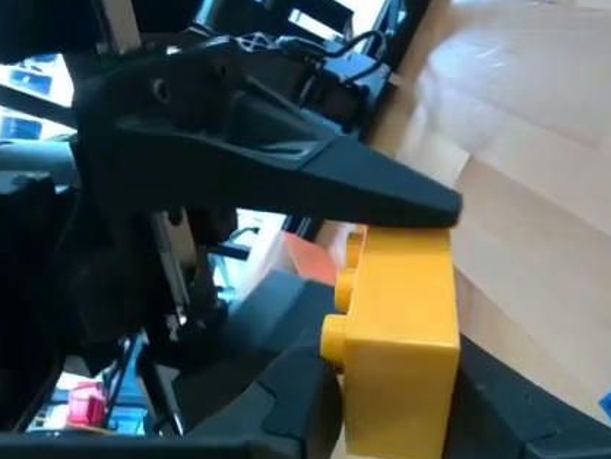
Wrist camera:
Prompt: Depth reading at the yellow block at pixel (391, 341) (centimeters)? Round it.
Response: I'd estimate 8 cm.

Prompt: What is the real-world size of the yellow block at pixel (391, 341) at its longest (centimeters)? Round it.
Response: That's around 5 cm.

